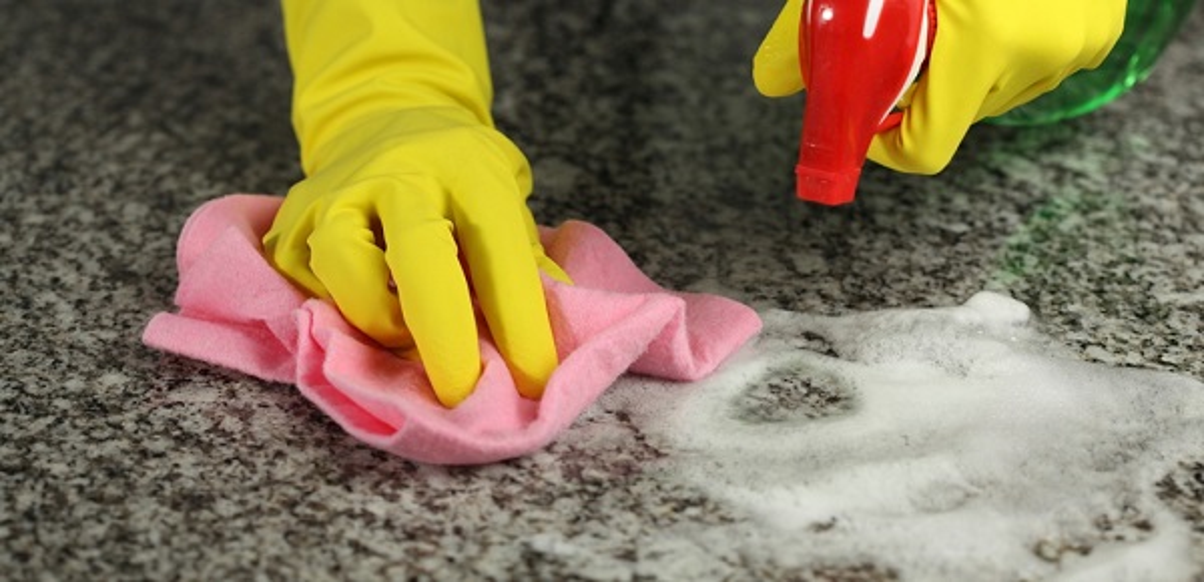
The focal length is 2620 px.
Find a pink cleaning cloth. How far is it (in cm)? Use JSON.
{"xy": [402, 388], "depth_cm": 111.1}
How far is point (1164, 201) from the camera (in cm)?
131.9
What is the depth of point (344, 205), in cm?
112.0
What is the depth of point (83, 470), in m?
1.092
